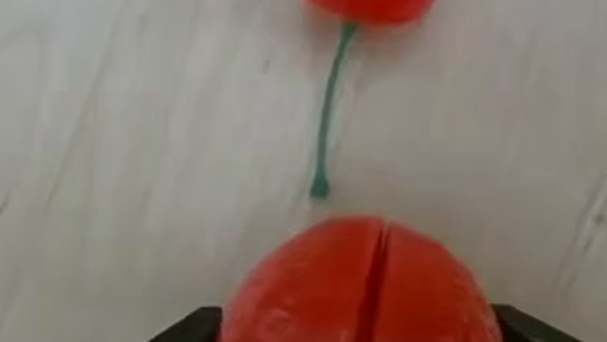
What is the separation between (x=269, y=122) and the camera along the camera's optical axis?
11.8 centimetres

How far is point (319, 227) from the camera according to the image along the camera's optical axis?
9.5 cm

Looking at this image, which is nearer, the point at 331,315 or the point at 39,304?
the point at 331,315

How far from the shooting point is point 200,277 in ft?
0.378

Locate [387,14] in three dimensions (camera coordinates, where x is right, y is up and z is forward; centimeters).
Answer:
(1.3, 2.5, 10.3)

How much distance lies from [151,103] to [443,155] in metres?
0.055

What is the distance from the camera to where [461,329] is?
7.8 cm

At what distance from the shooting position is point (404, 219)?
11.5 cm

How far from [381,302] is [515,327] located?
0.089 feet

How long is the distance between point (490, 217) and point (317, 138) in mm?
34

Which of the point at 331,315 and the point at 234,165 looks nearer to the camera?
the point at 331,315

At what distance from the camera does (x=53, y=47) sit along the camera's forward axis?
0.120 meters

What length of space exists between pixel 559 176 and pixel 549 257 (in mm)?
15

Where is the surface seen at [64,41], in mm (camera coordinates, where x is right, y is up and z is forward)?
(-46, 25, 120)

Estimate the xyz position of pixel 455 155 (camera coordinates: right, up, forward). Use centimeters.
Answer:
(2.7, 0.3, 11.6)

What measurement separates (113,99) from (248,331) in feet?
0.194

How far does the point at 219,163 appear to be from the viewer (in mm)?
117

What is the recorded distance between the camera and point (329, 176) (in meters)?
0.116

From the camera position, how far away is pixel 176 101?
0.119 m

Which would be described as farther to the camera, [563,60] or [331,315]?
[563,60]

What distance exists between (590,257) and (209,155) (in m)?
0.072
